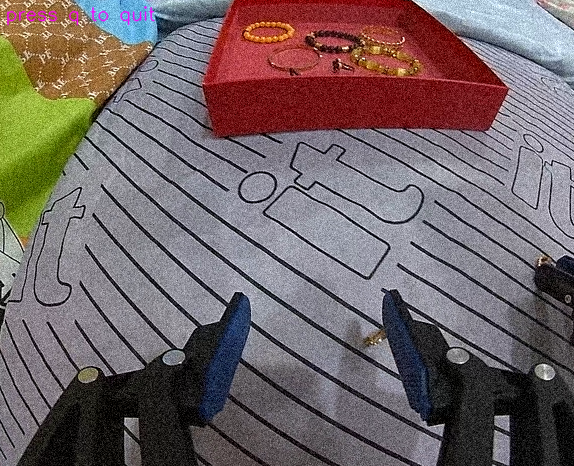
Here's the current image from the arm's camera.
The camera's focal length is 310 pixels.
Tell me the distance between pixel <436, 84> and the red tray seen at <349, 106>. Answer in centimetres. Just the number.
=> 6.7
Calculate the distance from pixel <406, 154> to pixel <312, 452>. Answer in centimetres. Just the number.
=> 20.2
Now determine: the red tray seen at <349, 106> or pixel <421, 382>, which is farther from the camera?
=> red tray seen at <349, 106>
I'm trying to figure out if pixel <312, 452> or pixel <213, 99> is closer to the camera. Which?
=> pixel <312, 452>
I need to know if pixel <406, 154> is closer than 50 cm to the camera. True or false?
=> True.
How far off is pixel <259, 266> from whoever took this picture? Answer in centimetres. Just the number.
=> 17.1
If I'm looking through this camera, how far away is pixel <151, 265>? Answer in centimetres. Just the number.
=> 17.2
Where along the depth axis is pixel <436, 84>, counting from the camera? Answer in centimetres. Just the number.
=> 18.5
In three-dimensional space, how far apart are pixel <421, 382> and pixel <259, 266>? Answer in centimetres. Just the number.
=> 11.6
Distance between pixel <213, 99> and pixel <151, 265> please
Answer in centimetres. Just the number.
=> 11.5
